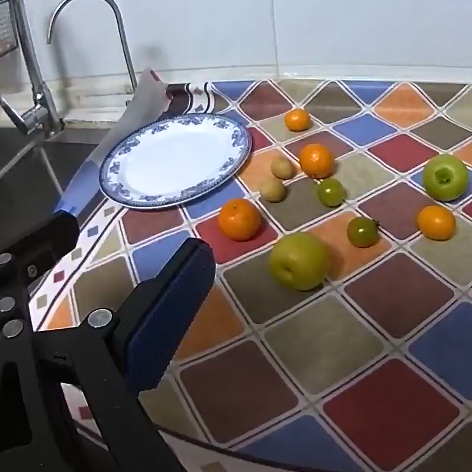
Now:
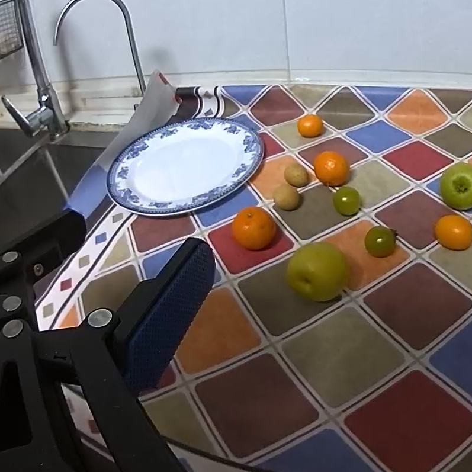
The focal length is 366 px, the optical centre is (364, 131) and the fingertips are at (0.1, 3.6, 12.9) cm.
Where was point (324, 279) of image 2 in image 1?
[305, 268]
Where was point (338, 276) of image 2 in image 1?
[319, 265]
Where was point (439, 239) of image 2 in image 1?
[421, 229]
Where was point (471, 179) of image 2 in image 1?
[453, 170]
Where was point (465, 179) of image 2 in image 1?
[447, 170]
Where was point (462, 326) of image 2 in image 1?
[442, 316]
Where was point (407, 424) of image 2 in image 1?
[384, 412]
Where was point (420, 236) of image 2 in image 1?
[403, 227]
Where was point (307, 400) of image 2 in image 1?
[287, 387]
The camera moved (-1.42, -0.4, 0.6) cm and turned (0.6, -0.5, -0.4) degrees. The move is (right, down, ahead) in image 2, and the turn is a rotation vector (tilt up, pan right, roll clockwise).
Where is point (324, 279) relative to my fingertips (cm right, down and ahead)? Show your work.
In image 1: (305, 268)
Lens distortion: too large to triangulate
Estimated depth ~ 26.0 cm
Right of the camera ~ -3.0 cm
Down from the camera ~ 11.2 cm
Offset = (right, down, depth) - fingertips = (-3.0, 11.2, 26.0) - (0.1, 3.6, 12.9) = (-3.1, 7.6, 13.1) cm
If I closed now, would that point be between the fingertips? no
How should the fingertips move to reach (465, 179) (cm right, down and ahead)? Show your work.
In image 1: (447, 170)
Lens distortion: too large to triangulate
Estimated depth ~ 35.8 cm
Right of the camera ~ 10.2 cm
Down from the camera ~ 4.8 cm
Offset = (right, down, depth) - fingertips = (10.2, 4.8, 35.8) - (0.1, 3.6, 12.9) = (10.1, 1.2, 22.9) cm
If I closed now, would that point be between the fingertips? no
